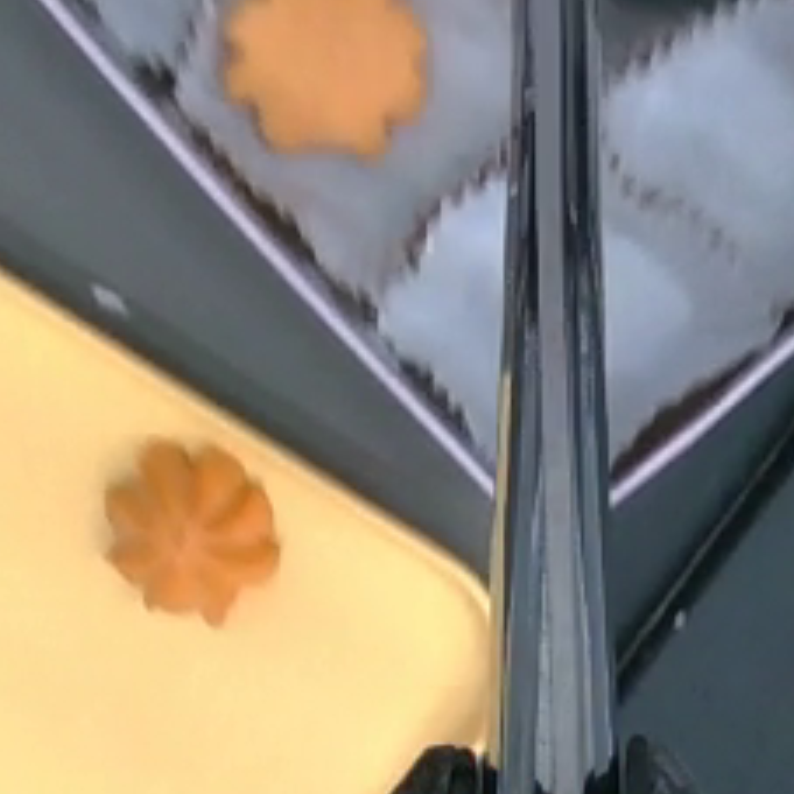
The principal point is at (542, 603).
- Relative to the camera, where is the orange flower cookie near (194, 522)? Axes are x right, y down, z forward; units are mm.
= (-83, -19, 327)
